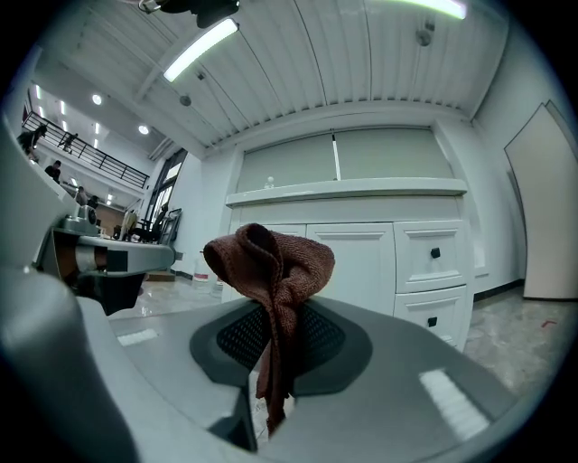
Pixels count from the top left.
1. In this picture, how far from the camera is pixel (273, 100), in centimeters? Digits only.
174.5
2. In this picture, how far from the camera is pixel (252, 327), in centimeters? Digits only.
7.3
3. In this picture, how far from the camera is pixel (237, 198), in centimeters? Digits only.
58.5
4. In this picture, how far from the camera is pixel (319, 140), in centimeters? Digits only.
198.7
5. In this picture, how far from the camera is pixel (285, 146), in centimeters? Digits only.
221.4
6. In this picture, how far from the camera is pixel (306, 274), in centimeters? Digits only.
9.0
